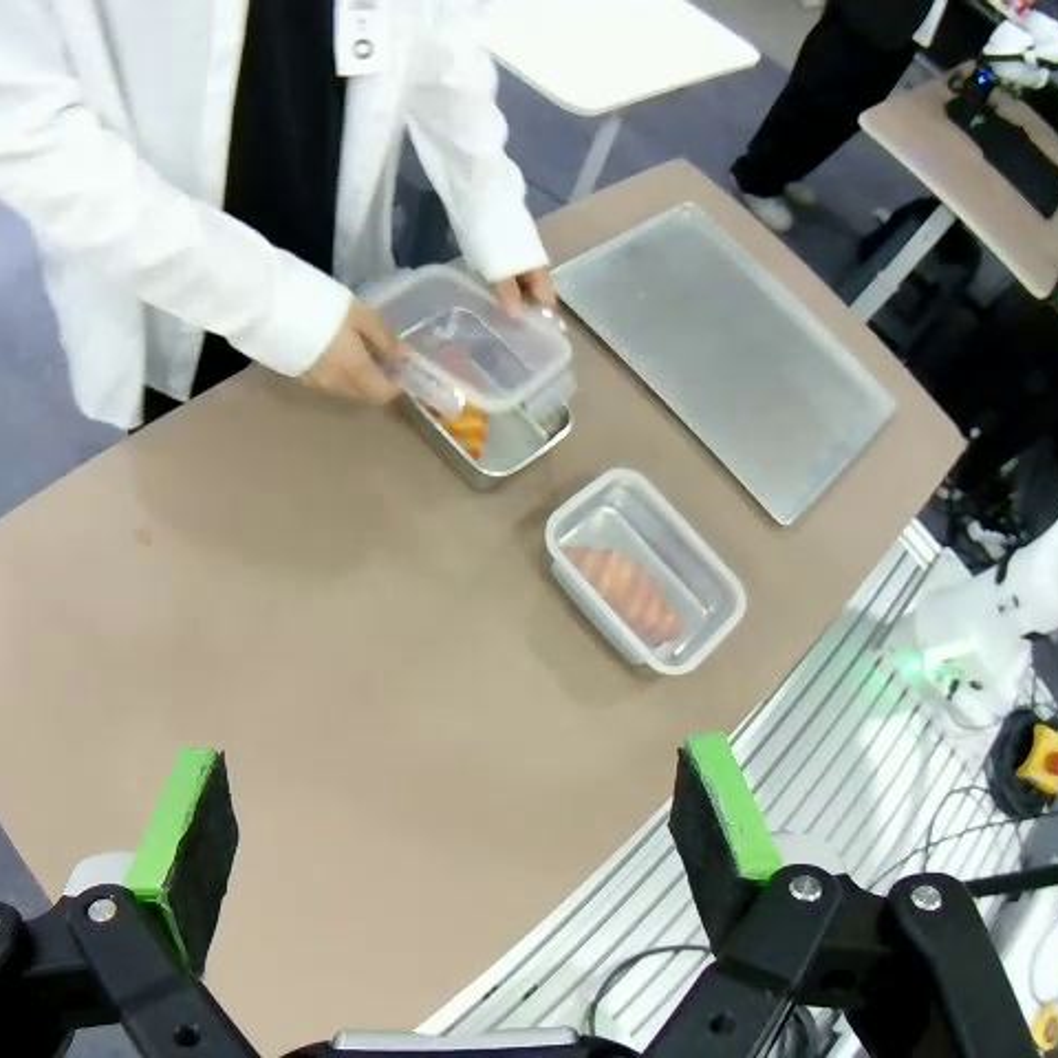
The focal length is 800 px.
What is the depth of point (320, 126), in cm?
64.5
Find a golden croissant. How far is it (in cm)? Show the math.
Position in the image: (622, 583)
Edge pixels: (593, 549), (675, 638)
Size in the image = sqrt((675 - 593)^2 + (638 - 549)^2) = 121 px
Real size: about 11.8 cm
Distance from the camera = focal length * real size / size in the image = 800 * 11.8 / 121 = 78.0 cm
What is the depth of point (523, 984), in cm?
73.4
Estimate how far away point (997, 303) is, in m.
1.91
